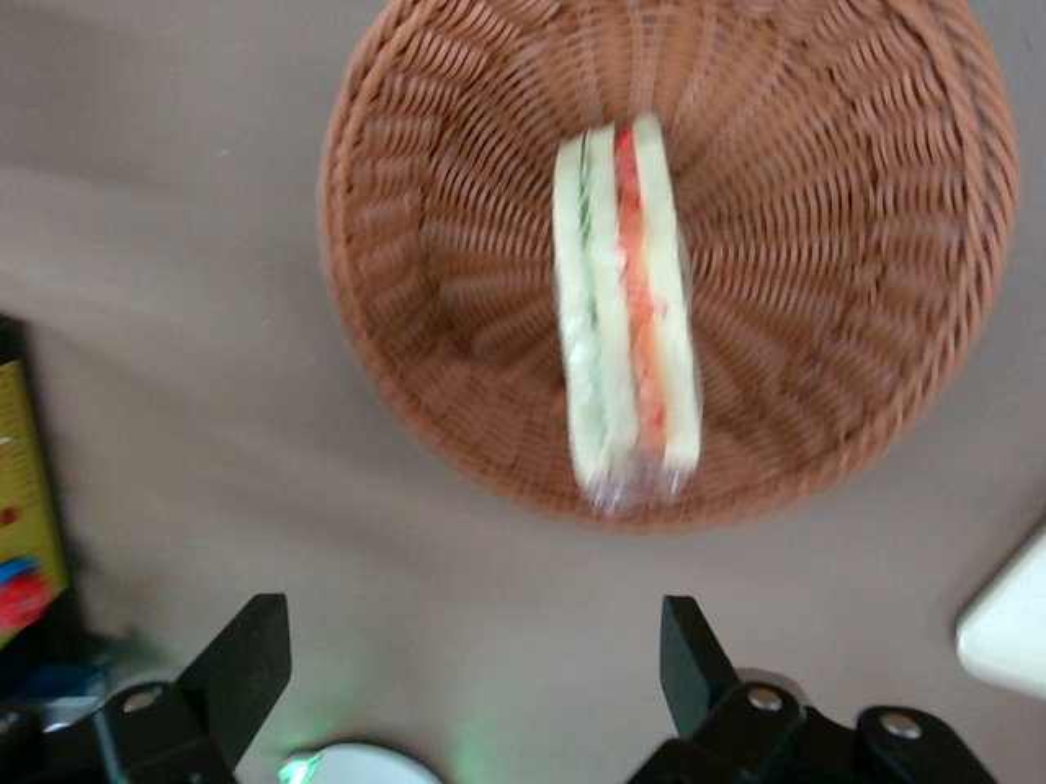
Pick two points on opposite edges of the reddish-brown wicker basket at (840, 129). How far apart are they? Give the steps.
True size ≈ 29.3 cm
Edge pixels: (327, 264), (1002, 264)
Size in pixels = 1002 - 327 = 675 px
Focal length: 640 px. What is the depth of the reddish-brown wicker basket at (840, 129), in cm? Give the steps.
Depth = focal length × true size / size in pixels = 640 × 29.3 / 675 = 27.8 cm
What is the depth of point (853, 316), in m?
0.31
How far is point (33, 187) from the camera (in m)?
0.38
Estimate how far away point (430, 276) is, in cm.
34.7
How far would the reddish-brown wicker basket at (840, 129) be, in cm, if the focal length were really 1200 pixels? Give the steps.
Depth = focal length × true size / size in pixels = 1200 × 29.3 / 675 = 52.1 cm
